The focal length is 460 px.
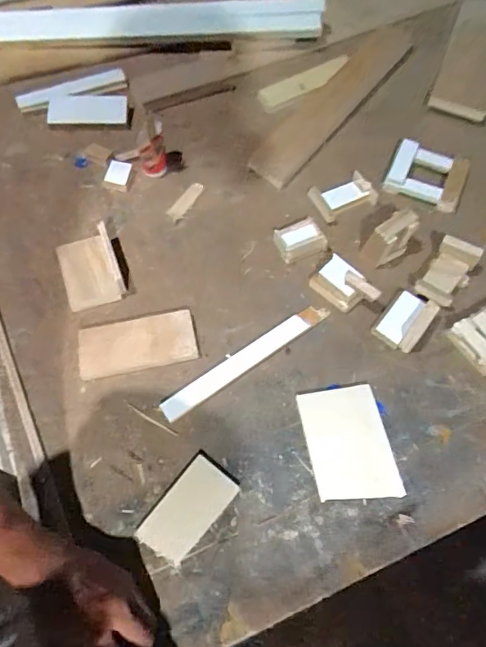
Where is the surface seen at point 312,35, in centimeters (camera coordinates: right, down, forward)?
(13.0, -54.0, 86.0)

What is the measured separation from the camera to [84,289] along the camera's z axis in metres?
0.661

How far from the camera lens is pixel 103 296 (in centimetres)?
65.8

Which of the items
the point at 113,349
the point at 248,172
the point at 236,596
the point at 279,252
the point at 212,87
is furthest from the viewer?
the point at 212,87

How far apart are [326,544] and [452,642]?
3.016 ft

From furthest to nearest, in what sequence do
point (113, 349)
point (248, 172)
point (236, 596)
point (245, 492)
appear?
point (248, 172)
point (113, 349)
point (245, 492)
point (236, 596)

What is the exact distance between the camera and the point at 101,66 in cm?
87.5

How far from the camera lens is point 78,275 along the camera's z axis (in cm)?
67.1

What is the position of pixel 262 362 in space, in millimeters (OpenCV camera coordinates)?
(26, 53, 620)

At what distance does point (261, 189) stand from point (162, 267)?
0.695ft

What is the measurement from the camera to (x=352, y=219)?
720 mm

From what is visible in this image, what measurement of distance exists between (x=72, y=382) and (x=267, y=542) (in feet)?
1.035

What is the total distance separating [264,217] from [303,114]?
0.234 m

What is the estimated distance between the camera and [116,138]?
2.632 feet

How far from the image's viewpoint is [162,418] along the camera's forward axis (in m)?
0.585

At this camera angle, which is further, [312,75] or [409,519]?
[312,75]

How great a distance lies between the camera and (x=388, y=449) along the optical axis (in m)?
0.558

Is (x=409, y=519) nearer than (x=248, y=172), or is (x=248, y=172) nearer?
(x=409, y=519)

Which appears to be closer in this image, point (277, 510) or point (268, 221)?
point (277, 510)

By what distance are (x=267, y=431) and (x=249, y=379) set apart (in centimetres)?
7.2

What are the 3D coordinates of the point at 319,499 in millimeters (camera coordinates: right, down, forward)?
(90, 207, 542)

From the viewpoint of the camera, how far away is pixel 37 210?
748 millimetres

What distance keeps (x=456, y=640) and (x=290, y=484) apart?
3.131ft
